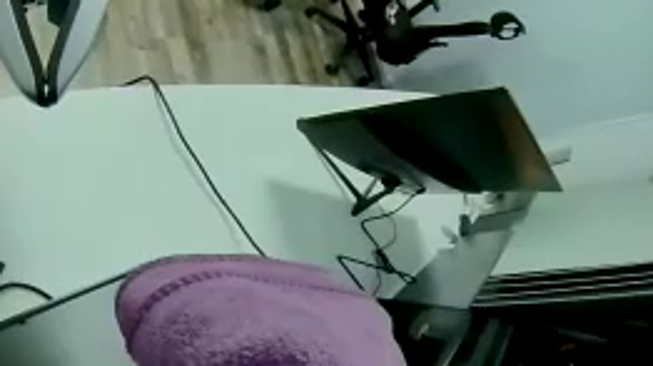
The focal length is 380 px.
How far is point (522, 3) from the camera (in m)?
2.21
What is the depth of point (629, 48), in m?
1.96
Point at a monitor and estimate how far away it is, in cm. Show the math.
Pixel: (462, 143)
Edges: (315, 146), (535, 139)
Size in the image = sqrt((535 - 315)^2 + (146 - 139)^2) = 220 px
Physical size: about 39.6 cm
Distance from the camera = focal length * physical size / size in the image = 380 * 39.6 / 220 = 68.4 cm
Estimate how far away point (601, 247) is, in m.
1.44
